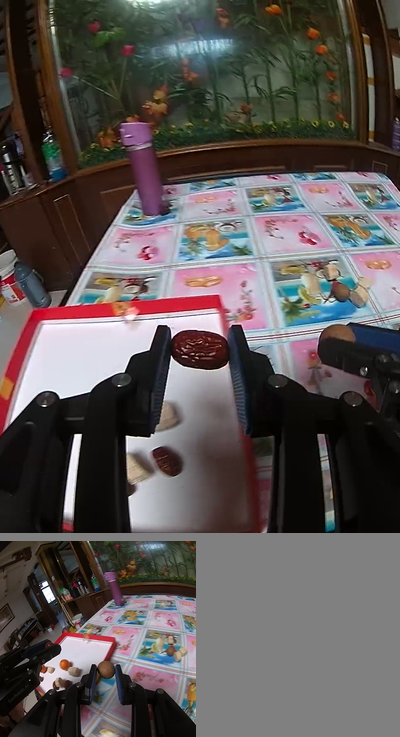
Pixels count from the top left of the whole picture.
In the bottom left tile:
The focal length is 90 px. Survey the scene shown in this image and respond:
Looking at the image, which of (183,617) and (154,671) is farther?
(183,617)

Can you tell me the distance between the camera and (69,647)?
0.357 m

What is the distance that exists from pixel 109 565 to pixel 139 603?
43.30 inches

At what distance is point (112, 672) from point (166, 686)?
13.7 centimetres

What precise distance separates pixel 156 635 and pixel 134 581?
1175mm

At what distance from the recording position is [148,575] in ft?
2.934

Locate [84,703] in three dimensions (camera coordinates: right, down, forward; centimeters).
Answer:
(-1.2, 5.3, 6.3)

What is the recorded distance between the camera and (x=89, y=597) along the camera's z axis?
1.419m

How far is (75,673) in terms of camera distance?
0.761 ft

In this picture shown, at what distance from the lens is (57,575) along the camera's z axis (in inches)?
62.45

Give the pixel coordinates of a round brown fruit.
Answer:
(106,669)

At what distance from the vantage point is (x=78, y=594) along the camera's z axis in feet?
5.355

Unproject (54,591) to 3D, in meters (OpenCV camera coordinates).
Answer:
(-1.103, -1.173, 1.901)

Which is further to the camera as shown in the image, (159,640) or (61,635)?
(61,635)

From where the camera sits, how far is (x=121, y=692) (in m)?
0.066

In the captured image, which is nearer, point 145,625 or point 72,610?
point 145,625

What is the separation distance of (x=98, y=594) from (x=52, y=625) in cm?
254.3

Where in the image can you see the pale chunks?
(73,671)

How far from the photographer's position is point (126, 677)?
8.5cm

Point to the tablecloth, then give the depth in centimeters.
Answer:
[159,675], 16.0 centimeters
